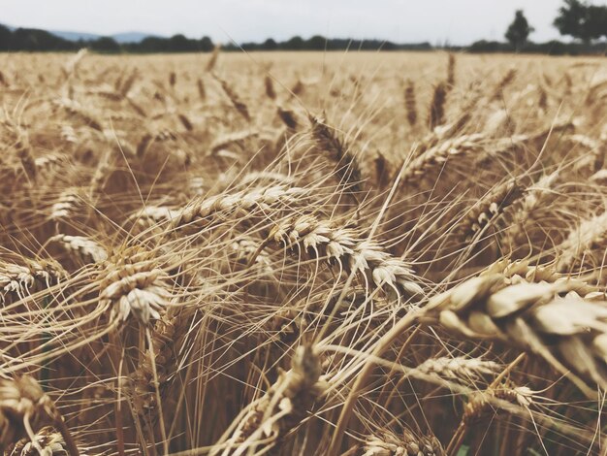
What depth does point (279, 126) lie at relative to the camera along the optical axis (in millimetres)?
3889

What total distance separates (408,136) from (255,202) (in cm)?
219

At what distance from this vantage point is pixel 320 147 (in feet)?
5.44

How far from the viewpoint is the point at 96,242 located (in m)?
1.30

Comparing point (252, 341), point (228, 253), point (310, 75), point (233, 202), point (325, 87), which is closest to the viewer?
point (233, 202)

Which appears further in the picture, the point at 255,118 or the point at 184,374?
the point at 255,118

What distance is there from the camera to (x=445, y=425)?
1.65 metres

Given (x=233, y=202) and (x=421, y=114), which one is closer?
(x=233, y=202)

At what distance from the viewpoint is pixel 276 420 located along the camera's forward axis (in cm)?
69

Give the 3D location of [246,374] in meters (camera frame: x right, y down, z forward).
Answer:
(-0.17, 0.43, 1.54)

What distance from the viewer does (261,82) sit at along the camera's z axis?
820cm

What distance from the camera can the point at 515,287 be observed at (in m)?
0.65

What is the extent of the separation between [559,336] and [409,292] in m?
0.30

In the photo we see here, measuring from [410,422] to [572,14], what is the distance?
61.4 metres

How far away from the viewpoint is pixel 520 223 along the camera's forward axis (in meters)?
1.44

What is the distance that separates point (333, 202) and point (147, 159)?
1.63 metres

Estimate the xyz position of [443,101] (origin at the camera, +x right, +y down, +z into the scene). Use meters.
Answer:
(0.66, -0.60, 2.44)

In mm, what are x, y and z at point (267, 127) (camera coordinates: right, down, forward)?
(-235, -649, 3344)

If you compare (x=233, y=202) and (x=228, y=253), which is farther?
(x=228, y=253)

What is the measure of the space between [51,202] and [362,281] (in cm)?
112

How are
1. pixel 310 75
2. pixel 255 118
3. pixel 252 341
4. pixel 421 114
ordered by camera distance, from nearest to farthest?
pixel 252 341 → pixel 255 118 → pixel 421 114 → pixel 310 75

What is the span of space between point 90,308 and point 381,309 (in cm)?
102

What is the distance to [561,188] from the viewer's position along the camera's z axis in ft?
6.96
